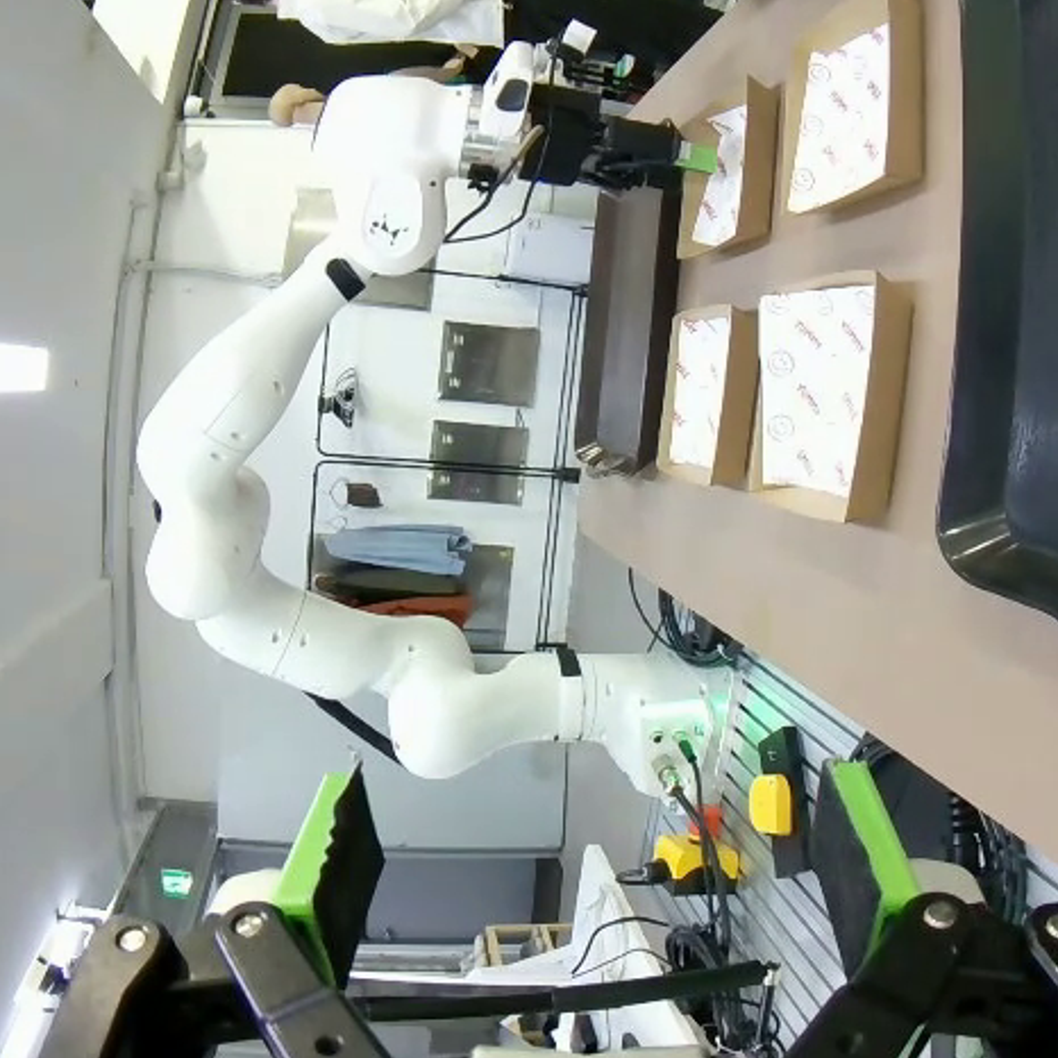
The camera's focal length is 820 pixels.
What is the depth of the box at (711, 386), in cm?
67.8
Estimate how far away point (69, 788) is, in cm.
324.5
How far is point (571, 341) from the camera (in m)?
4.280
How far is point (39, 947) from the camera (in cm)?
272.9
